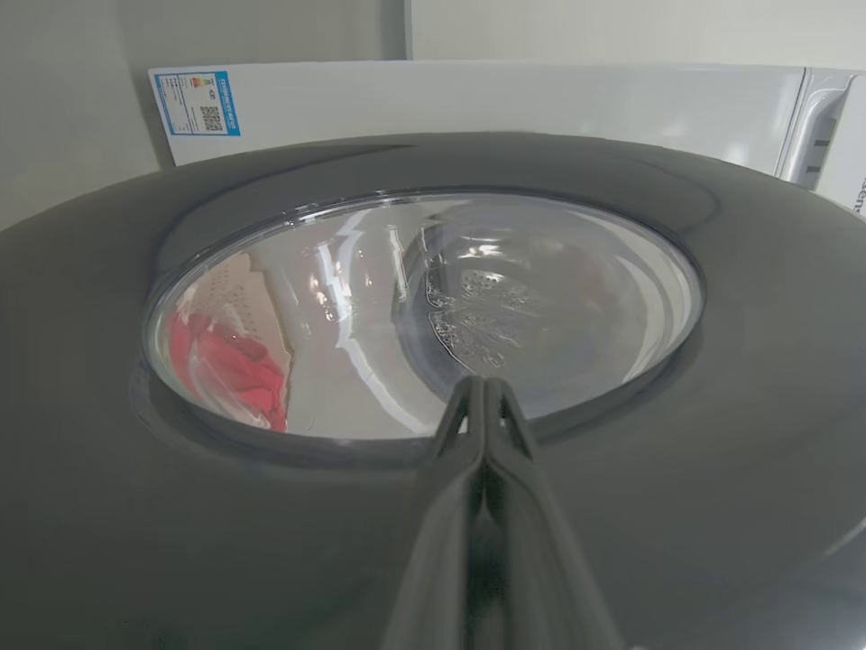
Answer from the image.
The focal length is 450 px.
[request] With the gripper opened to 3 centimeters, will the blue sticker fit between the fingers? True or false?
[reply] false
